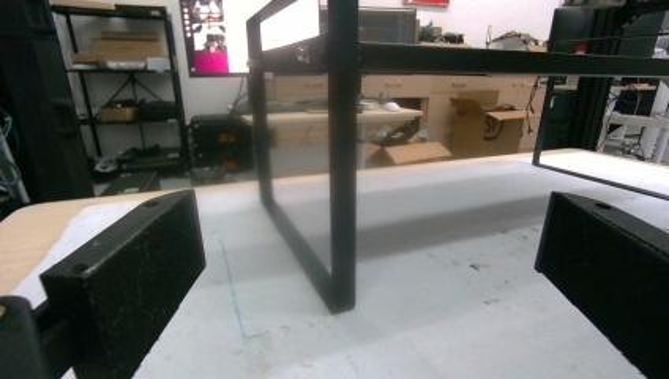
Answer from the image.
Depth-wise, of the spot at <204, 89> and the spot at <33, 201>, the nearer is the spot at <33, 201>.
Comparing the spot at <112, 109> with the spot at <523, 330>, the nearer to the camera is the spot at <523, 330>.
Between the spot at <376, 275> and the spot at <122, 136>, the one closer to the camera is the spot at <376, 275>.
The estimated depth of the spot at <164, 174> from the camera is 9.0 feet.
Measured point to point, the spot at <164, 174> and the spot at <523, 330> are 9.6 feet apart.
